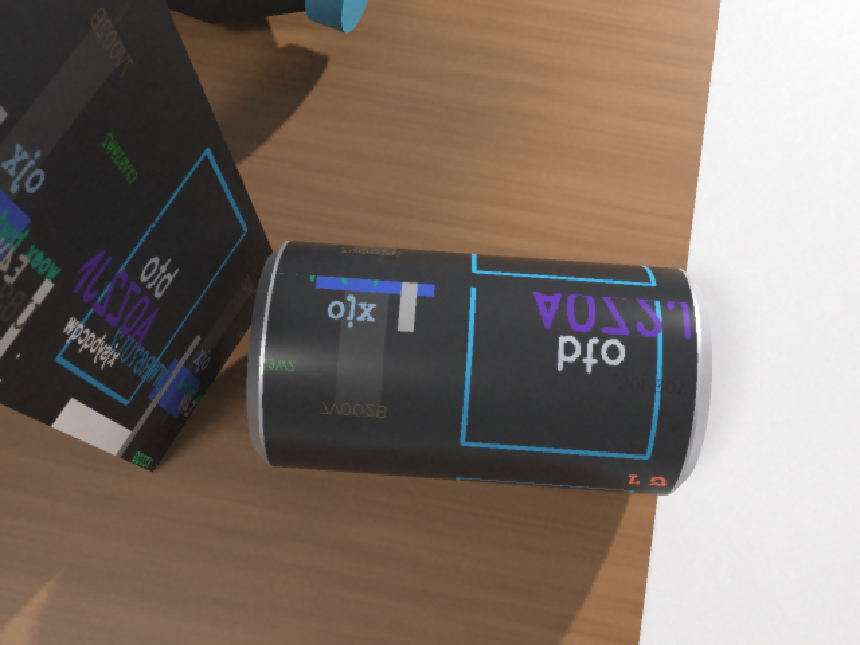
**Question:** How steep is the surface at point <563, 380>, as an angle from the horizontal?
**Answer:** Around 18°.

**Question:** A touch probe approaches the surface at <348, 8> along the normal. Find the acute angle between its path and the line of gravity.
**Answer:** Around 89°.

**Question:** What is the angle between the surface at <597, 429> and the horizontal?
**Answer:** Around 38°.

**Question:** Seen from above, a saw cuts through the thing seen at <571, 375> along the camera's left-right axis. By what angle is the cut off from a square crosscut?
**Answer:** Around 88°.

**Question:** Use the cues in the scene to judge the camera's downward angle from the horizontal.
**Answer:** Around 74°.

